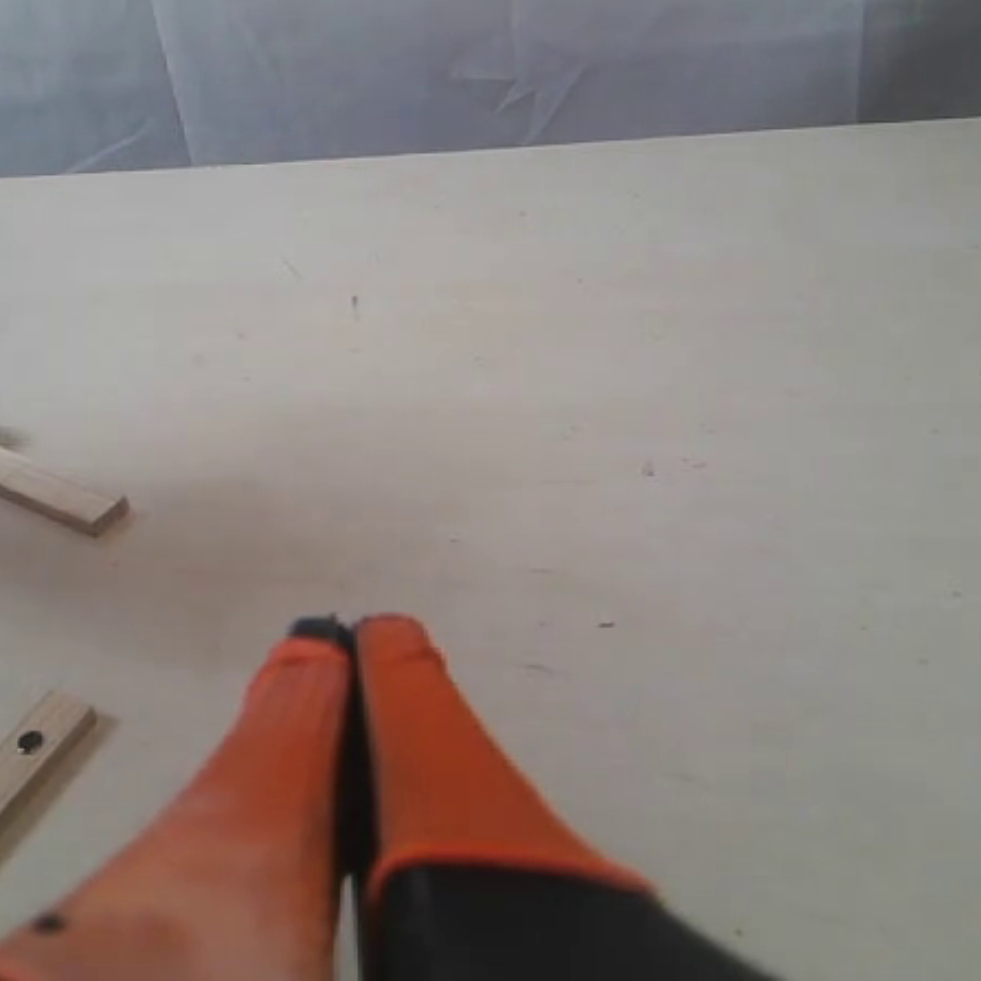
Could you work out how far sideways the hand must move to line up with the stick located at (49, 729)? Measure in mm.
Left 94 millimetres

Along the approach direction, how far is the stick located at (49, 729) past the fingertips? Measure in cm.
About 17.9 centimetres

